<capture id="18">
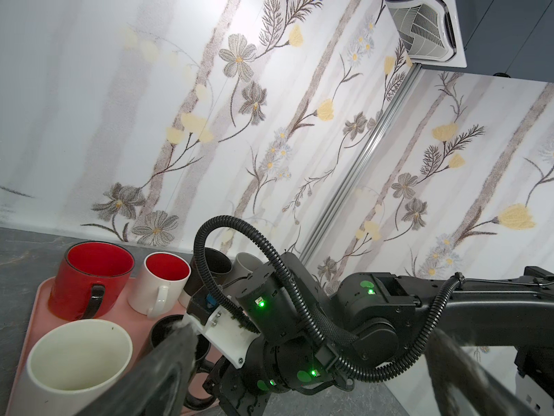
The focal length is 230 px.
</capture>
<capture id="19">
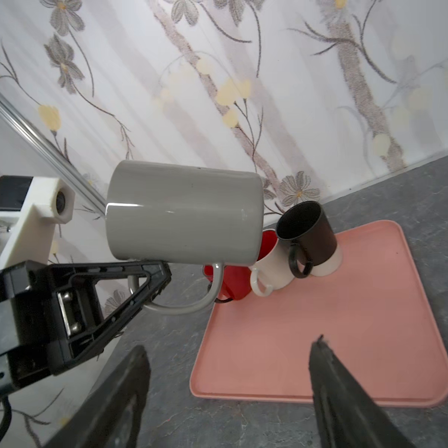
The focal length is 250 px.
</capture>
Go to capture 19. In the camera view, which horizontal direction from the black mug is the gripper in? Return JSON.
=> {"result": "left"}
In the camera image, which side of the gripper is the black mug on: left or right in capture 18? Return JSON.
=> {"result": "left"}
